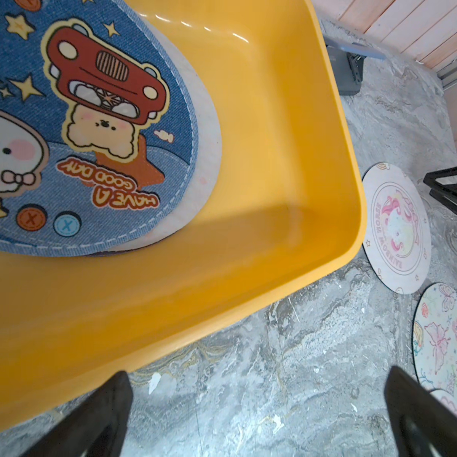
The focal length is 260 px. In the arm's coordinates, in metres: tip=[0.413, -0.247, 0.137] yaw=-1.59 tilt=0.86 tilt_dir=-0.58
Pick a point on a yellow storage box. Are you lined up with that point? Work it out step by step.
Yellow storage box: at (256, 244)
Going straight down, the gripper lands at: (182, 337)
Offset right in the picture ≈ 0.065 m
Offset up in the picture ≈ 0.069 m
Picture right, in the arm's axes = (cos(yaw), sin(yaw)) = (cos(-1.59), sin(-1.59)) = (-0.019, -1.000)
Picture up, in the arm's axes = (-sin(yaw), cos(yaw)) = (1.000, -0.019)
Move = offset right * picture right + offset up * picture up = 0.065 * (-0.019, -1.000) + 0.069 * (1.000, -0.019) = (0.068, -0.066) m
New position = tip + move = (0.413, -0.247) + (0.068, -0.066) = (0.481, -0.313) m
Distance to move = sqrt(0.068^2 + (-0.066)^2) = 0.095 m
Lined up (within 0.02 m)? 0.095 >= 0.02, so no
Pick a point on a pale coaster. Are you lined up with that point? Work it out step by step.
Pale coaster: at (210, 158)
Going straight down, the gripper lands at: (182, 337)
Offset right in the picture ≈ 0.014 m
Offset up in the picture ≈ 0.133 m
Picture right, in the arm's axes = (cos(yaw), sin(yaw)) = (cos(-1.59), sin(-1.59)) = (-0.019, -1.000)
Picture up, in the arm's axes = (-sin(yaw), cos(yaw)) = (1.000, -0.019)
Move = offset right * picture right + offset up * picture up = 0.014 * (-0.019, -1.000) + 0.133 * (1.000, -0.019) = (0.133, -0.017) m
New position = tip + move = (0.413, -0.247) + (0.133, -0.017) = (0.546, -0.264) m
Distance to move = sqrt(0.133^2 + (-0.017)^2) = 0.134 m
Lined up (within 0.02 m)? 0.134 >= 0.02, so no
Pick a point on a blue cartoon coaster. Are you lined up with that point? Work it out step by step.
Blue cartoon coaster: at (18, 138)
Going straight down, the gripper lands at: (182, 337)
Offset right in the picture ≈ -0.103 m
Offset up in the picture ≈ 0.110 m
Picture right, in the arm's axes = (cos(yaw), sin(yaw)) = (cos(-1.59), sin(-1.59)) = (-0.019, -1.000)
Picture up, in the arm's axes = (-sin(yaw), cos(yaw)) = (1.000, -0.019)
Move = offset right * picture right + offset up * picture up = -0.103 * (-0.019, -1.000) + 0.110 * (1.000, -0.019) = (0.112, 0.101) m
New position = tip + move = (0.413, -0.247) + (0.112, 0.101) = (0.525, -0.146) m
Distance to move = sqrt(0.112^2 + 0.101^2) = 0.151 m
Lined up (within 0.02 m)? 0.151 >= 0.02, so no
